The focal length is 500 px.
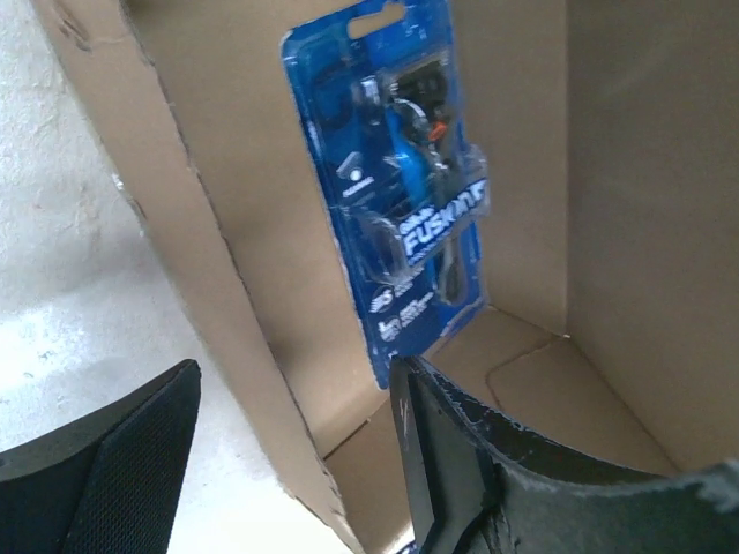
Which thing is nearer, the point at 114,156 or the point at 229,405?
the point at 114,156

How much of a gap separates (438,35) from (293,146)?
3.66 inches

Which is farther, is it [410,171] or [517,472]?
[410,171]

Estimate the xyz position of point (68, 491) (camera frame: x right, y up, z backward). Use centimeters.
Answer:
(-3.9, -2.7, -6.0)

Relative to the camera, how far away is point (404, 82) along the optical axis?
0.771 ft

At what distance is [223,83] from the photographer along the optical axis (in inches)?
7.12

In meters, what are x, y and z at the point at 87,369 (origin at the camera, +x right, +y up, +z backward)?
(-0.104, -0.034, -0.173)

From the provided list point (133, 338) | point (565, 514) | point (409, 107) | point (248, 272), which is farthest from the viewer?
point (409, 107)

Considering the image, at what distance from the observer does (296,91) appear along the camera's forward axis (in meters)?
0.203

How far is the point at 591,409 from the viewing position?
0.844 ft

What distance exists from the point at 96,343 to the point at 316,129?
12.4 cm

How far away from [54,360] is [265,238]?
0.093 metres

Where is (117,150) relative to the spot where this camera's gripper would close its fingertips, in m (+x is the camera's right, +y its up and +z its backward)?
(-0.062, 0.067, -0.008)

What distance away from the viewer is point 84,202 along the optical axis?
0.158m

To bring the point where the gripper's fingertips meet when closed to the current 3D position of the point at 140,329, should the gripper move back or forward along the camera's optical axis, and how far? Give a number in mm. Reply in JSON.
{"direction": "forward", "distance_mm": 36}

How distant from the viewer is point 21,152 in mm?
142

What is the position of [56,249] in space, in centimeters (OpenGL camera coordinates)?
(-10.4, 0.9, -15.5)

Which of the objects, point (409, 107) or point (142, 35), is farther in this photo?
point (409, 107)

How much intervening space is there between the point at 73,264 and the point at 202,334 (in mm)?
58

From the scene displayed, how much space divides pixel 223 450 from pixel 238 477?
0.068 feet

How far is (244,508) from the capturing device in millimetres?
248

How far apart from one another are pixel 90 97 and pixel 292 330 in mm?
133

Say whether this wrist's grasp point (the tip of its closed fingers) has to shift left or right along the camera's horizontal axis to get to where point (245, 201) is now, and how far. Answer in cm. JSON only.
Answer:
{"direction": "left", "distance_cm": 3.1}

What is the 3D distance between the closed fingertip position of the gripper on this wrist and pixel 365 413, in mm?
160

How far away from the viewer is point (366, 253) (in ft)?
0.819

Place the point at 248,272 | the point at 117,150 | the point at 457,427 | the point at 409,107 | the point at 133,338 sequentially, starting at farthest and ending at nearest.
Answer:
the point at 409,107
the point at 248,272
the point at 133,338
the point at 117,150
the point at 457,427

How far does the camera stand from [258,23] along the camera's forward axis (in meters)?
0.184
